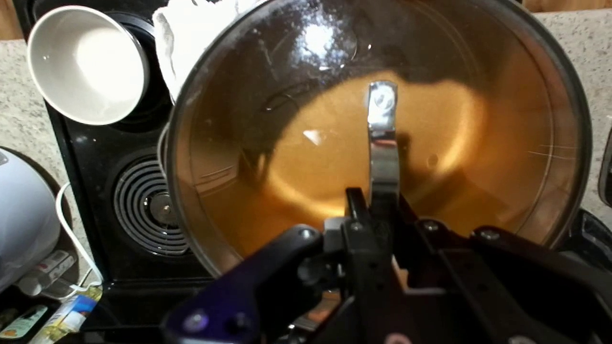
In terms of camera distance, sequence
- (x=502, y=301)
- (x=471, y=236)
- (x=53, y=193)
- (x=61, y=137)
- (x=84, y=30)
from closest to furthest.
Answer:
(x=502, y=301) → (x=471, y=236) → (x=84, y=30) → (x=61, y=137) → (x=53, y=193)

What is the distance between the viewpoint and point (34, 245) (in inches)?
24.87

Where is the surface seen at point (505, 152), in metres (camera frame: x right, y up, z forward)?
(0.111, 0.012, 0.198)

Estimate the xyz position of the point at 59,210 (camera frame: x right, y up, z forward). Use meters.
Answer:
(-0.481, -0.073, 0.677)

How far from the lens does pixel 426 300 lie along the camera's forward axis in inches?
3.64

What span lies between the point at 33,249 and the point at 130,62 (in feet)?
1.282

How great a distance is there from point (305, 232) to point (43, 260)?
2.554ft

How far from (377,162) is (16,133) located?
2.484 ft

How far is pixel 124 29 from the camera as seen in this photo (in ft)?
1.532

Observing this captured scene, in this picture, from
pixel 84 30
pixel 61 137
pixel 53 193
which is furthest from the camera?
pixel 53 193

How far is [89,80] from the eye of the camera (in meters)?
0.549

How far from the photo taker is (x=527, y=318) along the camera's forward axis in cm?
7.5

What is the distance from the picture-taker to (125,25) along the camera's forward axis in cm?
54.2

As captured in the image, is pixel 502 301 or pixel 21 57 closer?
pixel 502 301

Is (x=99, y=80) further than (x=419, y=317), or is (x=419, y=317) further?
(x=99, y=80)

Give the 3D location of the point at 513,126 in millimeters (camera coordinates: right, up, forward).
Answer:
(113, 25, 193)

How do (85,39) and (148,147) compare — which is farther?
(148,147)

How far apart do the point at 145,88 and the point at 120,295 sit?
440 millimetres

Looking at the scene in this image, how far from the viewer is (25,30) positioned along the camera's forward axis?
543mm

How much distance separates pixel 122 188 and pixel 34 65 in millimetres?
231

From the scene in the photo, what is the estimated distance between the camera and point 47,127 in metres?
0.642

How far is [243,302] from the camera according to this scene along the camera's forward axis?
3.54 inches

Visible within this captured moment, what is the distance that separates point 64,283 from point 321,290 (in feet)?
2.772
